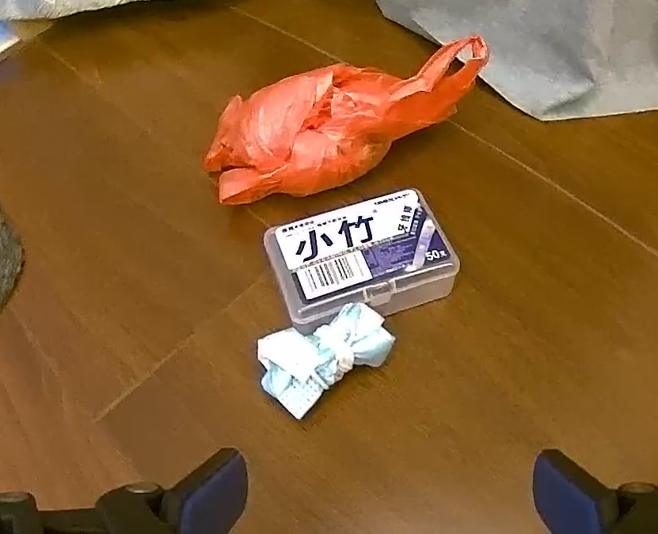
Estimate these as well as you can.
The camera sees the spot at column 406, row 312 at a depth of 0.290 metres.
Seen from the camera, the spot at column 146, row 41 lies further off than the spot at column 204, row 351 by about 0.169 metres.
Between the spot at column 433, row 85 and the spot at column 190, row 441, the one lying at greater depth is the spot at column 433, row 85.
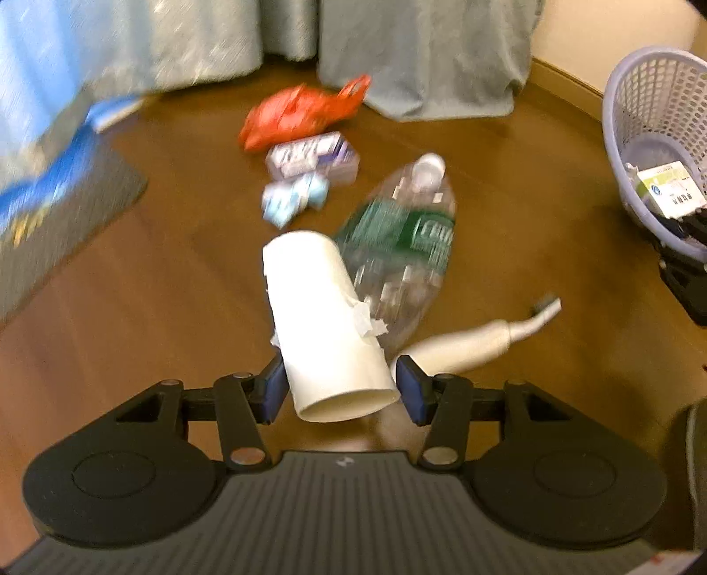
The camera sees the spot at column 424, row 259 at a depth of 0.215 metres.
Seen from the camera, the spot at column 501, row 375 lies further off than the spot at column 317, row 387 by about 0.106 metres.
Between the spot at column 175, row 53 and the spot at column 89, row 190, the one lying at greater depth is the spot at column 175, row 53.
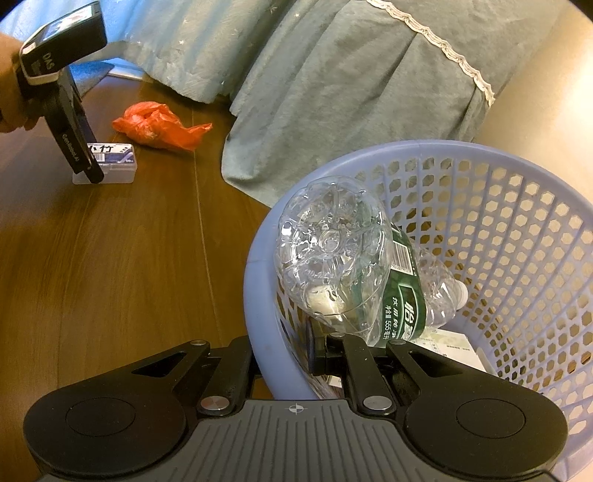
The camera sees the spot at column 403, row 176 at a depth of 0.170 metres.
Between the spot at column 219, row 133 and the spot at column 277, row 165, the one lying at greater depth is the spot at column 219, row 133.
